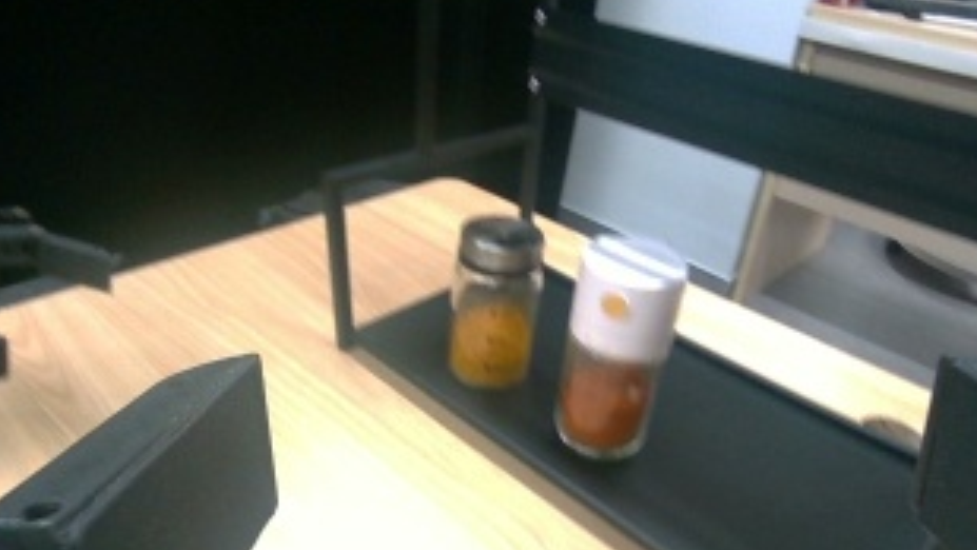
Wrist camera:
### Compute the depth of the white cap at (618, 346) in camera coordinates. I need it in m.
0.356 meters.

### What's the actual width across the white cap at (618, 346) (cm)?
5.4 centimeters.

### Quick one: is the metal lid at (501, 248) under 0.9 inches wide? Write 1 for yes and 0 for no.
0

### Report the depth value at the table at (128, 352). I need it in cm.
51.2 centimeters.

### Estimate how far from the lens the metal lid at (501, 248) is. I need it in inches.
16.4 inches.

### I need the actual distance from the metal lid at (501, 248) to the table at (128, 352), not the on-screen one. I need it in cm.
30.7 centimeters.

